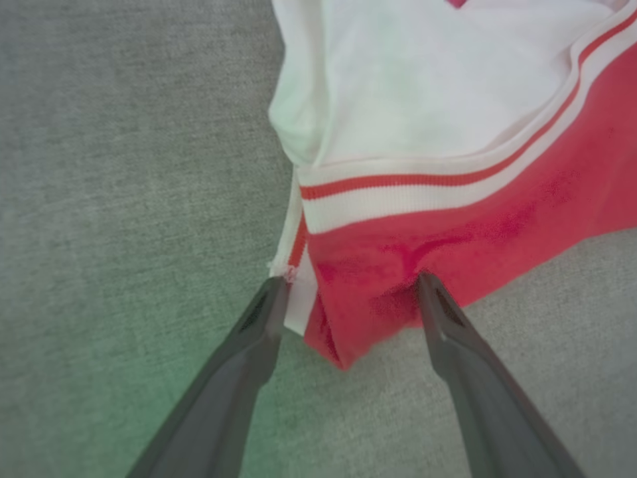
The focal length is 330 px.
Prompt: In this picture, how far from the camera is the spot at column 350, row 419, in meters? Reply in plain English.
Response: The estimated depth of the spot at column 350, row 419 from the camera is 0.105 meters.

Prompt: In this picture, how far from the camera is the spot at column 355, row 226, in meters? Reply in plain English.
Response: The estimated depth of the spot at column 355, row 226 from the camera is 0.101 meters.

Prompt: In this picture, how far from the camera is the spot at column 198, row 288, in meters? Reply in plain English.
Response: The estimated depth of the spot at column 198, row 288 from the camera is 0.101 meters.

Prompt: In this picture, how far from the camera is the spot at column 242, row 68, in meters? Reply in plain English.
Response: The estimated depth of the spot at column 242, row 68 from the camera is 0.106 meters.

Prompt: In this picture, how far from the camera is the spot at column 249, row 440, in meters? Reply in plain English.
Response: The estimated depth of the spot at column 249, row 440 from the camera is 0.101 meters.

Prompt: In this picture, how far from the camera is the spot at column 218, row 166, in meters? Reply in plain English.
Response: The estimated depth of the spot at column 218, row 166 from the camera is 0.103 meters.

